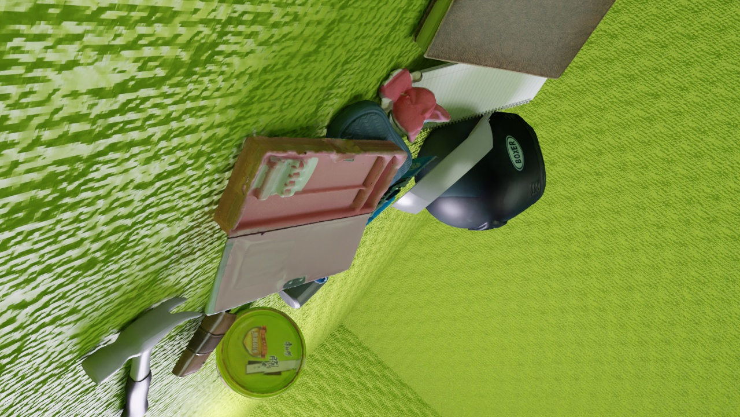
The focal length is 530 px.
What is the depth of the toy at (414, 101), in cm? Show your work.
Opposite edges: (397, 69), (438, 122)
True size ~ 8.2 cm
Apparent size = sqrt((438 - 397)**2 + (122 - 69)**2) = 67 px
Distance from the camera = focal length * true size / apparent size = 530 * 8.2 / 67 = 64.9 cm
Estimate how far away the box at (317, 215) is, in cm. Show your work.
Opposite edges: (206, 313), (406, 154)
True size ~ 26.5 cm
Apparent size = sqrt((406 - 206)**2 + (313 - 154)**2) = 256 px
Distance from the camera = focal length * true size / apparent size = 530 * 26.5 / 256 = 54.9 cm
